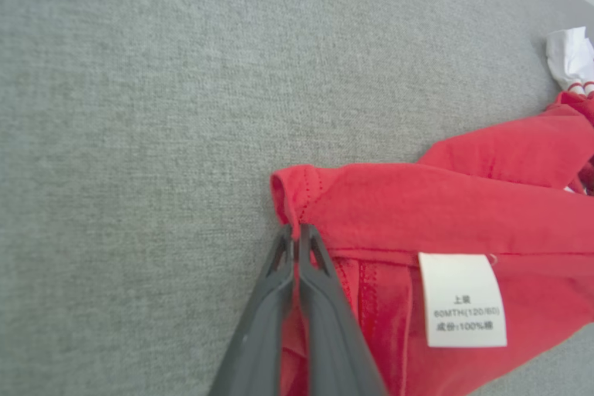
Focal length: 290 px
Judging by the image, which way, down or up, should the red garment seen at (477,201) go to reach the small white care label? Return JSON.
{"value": "down"}

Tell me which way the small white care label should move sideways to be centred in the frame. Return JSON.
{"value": "left"}

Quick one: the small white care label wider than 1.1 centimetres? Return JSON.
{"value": true}

